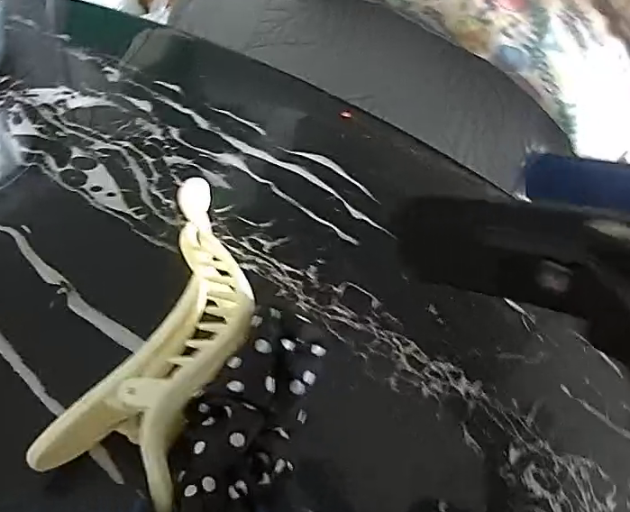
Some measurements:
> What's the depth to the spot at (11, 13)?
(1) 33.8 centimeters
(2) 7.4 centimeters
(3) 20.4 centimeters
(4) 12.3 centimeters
1
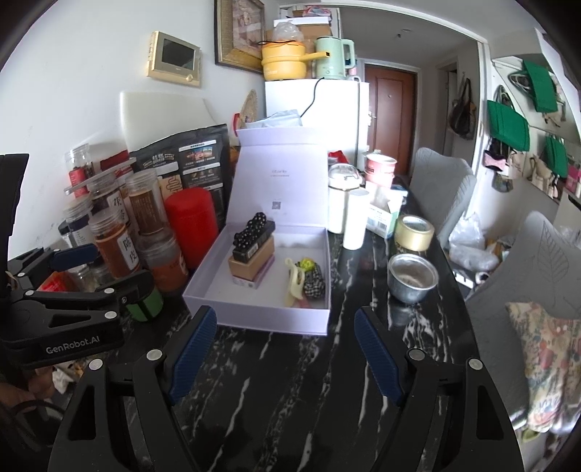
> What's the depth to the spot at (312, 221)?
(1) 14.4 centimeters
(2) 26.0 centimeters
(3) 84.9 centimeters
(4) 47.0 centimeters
4
